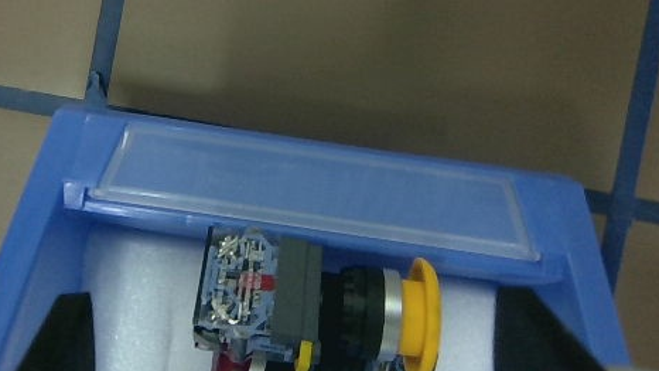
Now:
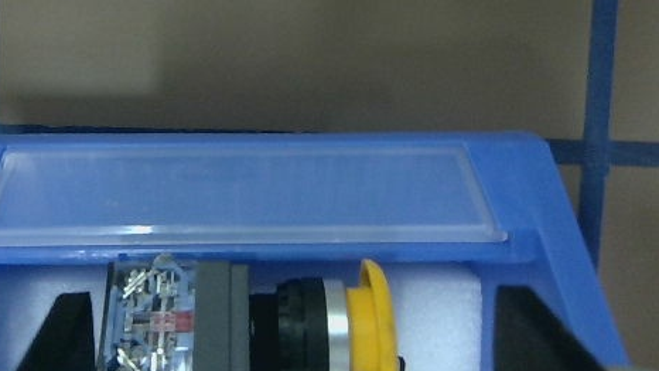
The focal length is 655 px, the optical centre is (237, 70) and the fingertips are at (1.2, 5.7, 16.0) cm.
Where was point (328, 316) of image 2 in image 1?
[386, 297]
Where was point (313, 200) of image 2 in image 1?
[377, 203]
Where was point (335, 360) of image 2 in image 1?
[388, 333]
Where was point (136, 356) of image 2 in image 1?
[226, 303]
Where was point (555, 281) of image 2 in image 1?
[577, 298]
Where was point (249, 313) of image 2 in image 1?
[320, 284]
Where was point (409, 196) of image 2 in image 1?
[459, 212]
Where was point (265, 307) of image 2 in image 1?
[333, 283]
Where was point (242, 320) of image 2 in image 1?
[315, 288]
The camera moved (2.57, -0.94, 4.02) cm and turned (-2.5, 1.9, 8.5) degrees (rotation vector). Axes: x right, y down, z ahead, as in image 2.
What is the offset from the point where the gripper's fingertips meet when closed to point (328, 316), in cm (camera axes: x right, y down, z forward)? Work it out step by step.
In image 1: (386, 297)
Lens distortion: small
With the camera's turn undone = (386, 297) rotated by (2.5, -1.9, -8.5) degrees = (391, 242)
Shift in y = 242 - 316 = -74 px
Pixels from centre = 242 - 70 = 172 px
Depth = (focal length · move down - pixels from centre · move ahead) / shift = (655 · (-0.94) - 172 · 4.02) / (-74) = (-615.7 - 691.44) / (-74) = -1307.14 / (-74) = 17.7 cm
Right of the camera = (x - centre x) · depth / focal length = (328 - 237) · 17.7 / 655 = 2.5 cm
Down from the camera = (y - centre y) · depth / focal length = (316 - 70) · 17.7 / 655 = 6.6 cm
From the fingertips = (right, down, depth) - fingertips = (2.5, 6.6, 17.7) - (1.2, 5.7, 16.0) = (1.3, 0.9, 1.7) cm
Is that point where the fingertips would close? no
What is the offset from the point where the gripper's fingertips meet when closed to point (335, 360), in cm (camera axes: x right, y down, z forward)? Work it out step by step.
In image 1: (388, 333)
Lens distortion: small
With the camera's turn undone = (388, 333) rotated by (2.5, -1.9, -8.5) degrees = (397, 276)
Shift in y = 276 - 360 = -84 px
Pixels from centre = 276 - 70 = 206 px
Depth = (focal length · move down - pixels from centre · move ahead) / shift = (655 · (-0.94) - 206 · 4.02) / (-84) = (-615.7 - 828.12) / (-84) = -1443.82 / (-84) = 17.2 cm
Right of the camera = (x - centre x) · depth / focal length = (335 - 237) · 17.2 / 655 = 2.6 cm
Down from the camera = (y - centre y) · depth / focal length = (360 - 70) · 17.2 / 655 = 7.6 cm
From the fingertips = (right, down, depth) - fingertips = (2.6, 7.6, 17.2) - (1.2, 5.7, 16.0) = (1.4, 1.9, 1.2) cm
Is that point where the fingertips would close? no
